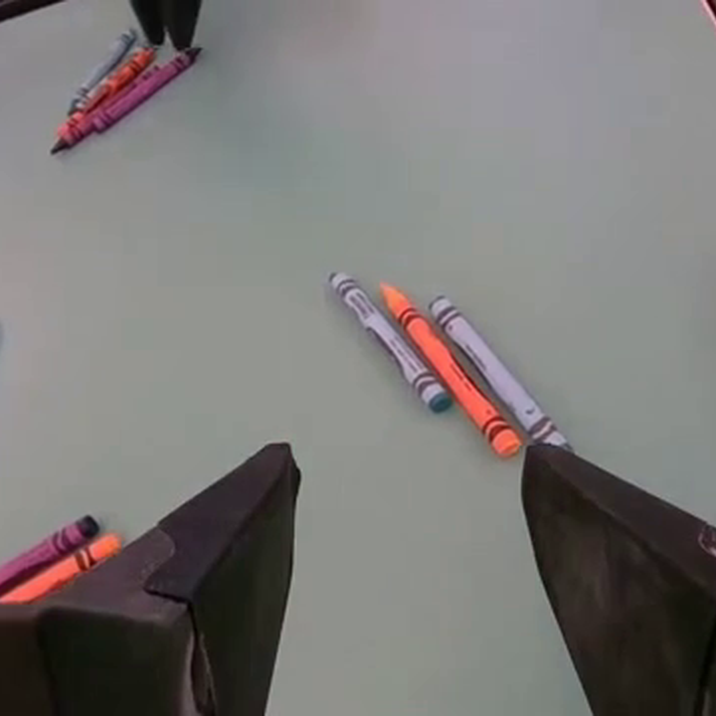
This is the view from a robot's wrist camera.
Prompt: Considering only vertical motion in the image, which direction moves the gripper away from the purple crayon near (160, 76)?
Response: Down

Prompt: The orange-red crayon near (500, 436) is fixed. To meet it, should the purple crayon near (160, 76) go farther from the camera or closer to the camera? Reply with one of those two words.
Response: Closer

Prompt: Compared to the purple crayon near (160, 76), is the orange-red crayon near (500, 436) down or up on screen?
Response: Down

Prompt: Moving the orange-red crayon near (500, 436) horizontally to reach the purple crayon near (160, 76): right or left?
Response: Left

